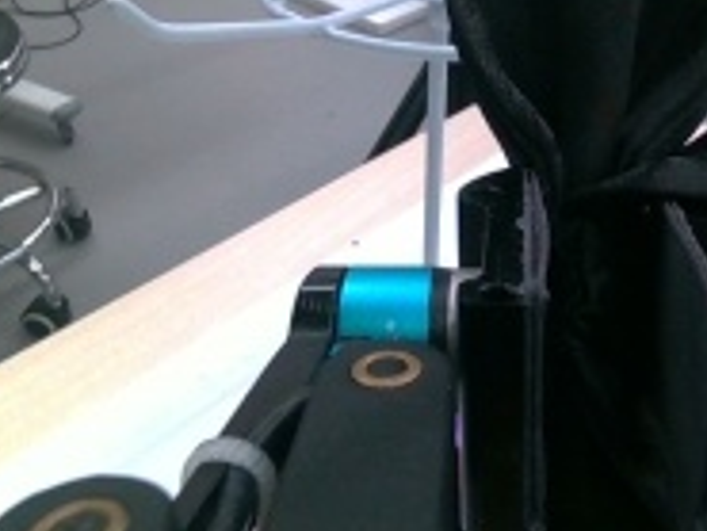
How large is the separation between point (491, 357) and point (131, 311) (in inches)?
15.62

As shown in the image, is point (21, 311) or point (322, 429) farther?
point (21, 311)

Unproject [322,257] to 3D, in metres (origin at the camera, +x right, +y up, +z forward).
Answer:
(-0.015, 0.005, 0.487)

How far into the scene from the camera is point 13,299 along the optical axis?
53.77 inches

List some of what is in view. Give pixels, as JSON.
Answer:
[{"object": "white wire rack", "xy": [273, 5]}]

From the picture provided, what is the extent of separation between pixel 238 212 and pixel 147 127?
0.354 m

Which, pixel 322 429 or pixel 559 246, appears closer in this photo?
pixel 322 429

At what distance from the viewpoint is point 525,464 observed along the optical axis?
0.083m

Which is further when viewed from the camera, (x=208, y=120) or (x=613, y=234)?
(x=208, y=120)

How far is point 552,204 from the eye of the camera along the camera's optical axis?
0.281 ft

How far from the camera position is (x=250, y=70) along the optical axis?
196.3 cm

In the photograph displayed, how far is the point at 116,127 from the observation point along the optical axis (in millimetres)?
1759

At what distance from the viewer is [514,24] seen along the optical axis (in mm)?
85

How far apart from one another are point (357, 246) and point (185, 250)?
102.2 cm

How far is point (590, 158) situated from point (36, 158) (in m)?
1.712

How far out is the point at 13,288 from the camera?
4.548 ft

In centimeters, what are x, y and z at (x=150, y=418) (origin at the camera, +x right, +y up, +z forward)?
(-8.3, -6.4, 37.8)

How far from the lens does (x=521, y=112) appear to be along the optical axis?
85mm
